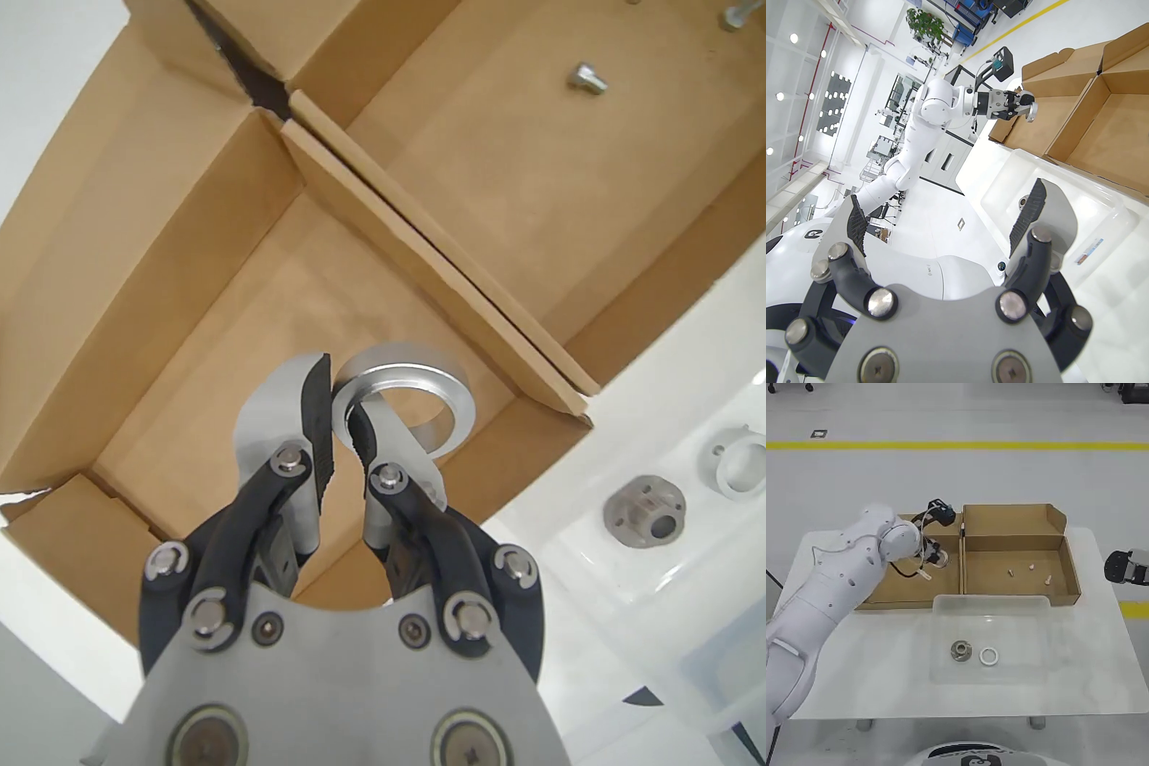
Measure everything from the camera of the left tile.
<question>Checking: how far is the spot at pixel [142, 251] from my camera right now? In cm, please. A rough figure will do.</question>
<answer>It's about 17 centimetres away.</answer>
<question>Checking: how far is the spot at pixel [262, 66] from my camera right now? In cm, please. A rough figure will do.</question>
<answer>It's about 16 centimetres away.</answer>
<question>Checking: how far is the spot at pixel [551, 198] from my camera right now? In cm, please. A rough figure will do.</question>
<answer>It's about 23 centimetres away.</answer>
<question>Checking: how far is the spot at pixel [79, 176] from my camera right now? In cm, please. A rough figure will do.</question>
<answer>It's about 27 centimetres away.</answer>
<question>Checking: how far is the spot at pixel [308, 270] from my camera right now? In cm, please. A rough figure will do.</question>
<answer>It's about 23 centimetres away.</answer>
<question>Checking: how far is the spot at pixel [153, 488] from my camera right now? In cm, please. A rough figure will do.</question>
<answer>It's about 26 centimetres away.</answer>
